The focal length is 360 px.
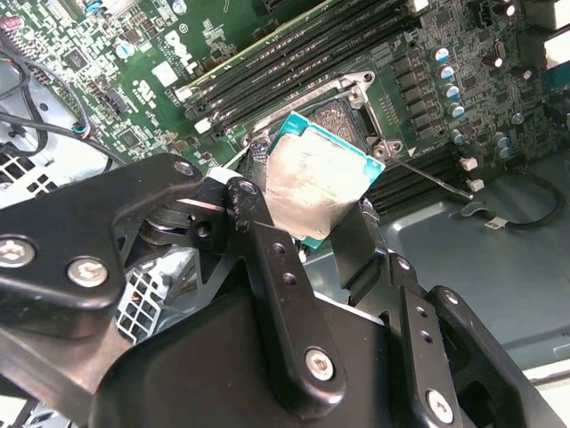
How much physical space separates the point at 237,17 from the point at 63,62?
11.9 cm

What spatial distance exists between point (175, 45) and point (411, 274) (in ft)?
0.647

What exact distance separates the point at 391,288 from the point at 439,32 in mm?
184

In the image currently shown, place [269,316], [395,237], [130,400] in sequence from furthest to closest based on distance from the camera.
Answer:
[395,237] > [269,316] > [130,400]

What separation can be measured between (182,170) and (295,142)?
49 mm

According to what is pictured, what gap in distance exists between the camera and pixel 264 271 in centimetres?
7.8

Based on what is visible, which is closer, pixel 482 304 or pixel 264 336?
pixel 264 336

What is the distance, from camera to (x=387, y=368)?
7.9 centimetres

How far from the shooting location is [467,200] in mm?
274

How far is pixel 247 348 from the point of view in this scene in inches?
2.60

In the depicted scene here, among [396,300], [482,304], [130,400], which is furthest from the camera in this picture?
[482,304]

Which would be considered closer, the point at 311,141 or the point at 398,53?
the point at 311,141

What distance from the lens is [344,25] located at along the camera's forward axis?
21.3 centimetres

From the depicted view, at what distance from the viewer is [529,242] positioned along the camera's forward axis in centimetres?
22.3

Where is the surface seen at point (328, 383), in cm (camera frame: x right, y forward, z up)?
(0.8, 6.0, -2.9)

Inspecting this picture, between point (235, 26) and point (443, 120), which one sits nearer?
point (235, 26)

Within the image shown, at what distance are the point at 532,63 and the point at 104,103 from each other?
27.9 cm

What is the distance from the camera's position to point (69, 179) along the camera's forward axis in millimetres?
288

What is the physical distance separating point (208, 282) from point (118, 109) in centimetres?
19.4

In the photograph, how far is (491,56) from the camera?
220 millimetres

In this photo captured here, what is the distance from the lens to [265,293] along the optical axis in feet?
0.241

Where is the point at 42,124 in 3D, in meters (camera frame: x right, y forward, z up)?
(-0.162, 0.236, 0.059)

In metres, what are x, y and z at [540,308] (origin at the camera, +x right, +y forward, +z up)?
(0.141, 0.191, -0.052)
